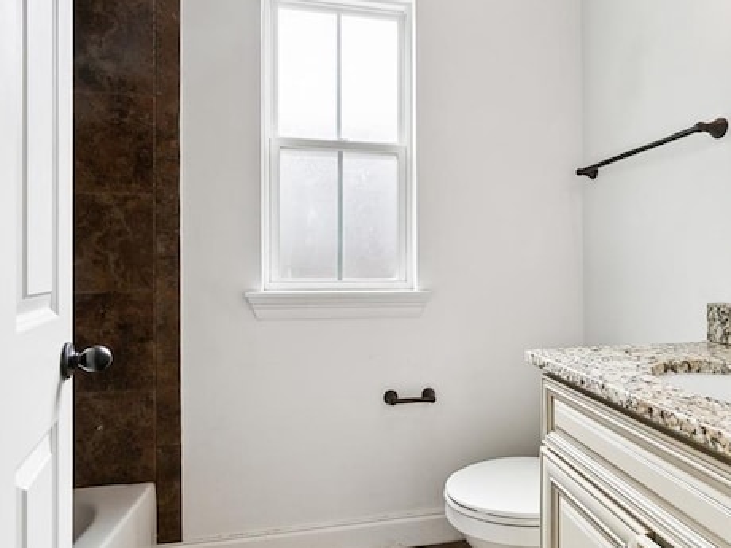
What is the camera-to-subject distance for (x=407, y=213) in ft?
6.53

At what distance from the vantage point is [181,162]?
5.96 feet

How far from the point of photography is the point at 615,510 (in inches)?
33.0

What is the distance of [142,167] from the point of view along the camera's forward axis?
5.90 feet

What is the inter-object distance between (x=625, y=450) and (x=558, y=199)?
54.7 inches

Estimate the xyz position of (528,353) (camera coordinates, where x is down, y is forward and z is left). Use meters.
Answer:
(0.19, 1.14, -0.39)

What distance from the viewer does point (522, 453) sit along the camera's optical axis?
200 cm

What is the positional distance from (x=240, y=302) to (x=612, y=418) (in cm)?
133

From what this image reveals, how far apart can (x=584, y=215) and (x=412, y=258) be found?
761 mm

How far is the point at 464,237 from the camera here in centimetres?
195

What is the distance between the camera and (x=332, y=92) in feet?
6.50

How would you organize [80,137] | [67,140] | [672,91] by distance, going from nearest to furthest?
[67,140] → [672,91] → [80,137]

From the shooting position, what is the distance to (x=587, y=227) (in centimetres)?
199

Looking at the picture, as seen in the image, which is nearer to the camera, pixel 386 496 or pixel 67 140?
pixel 67 140

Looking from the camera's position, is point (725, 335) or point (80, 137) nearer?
point (725, 335)

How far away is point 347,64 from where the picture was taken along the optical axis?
6.52ft

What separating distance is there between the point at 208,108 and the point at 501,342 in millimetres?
1415

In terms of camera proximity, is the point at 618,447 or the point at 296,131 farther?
the point at 296,131

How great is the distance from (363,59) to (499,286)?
42.3 inches

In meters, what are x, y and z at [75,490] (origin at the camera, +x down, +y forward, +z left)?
(0.71, 1.78, 0.95)

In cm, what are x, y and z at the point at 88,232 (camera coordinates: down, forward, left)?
(-14, 179, 93)

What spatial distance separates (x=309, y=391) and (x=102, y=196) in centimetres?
98

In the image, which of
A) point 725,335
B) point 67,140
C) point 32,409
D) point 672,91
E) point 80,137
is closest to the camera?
point 32,409
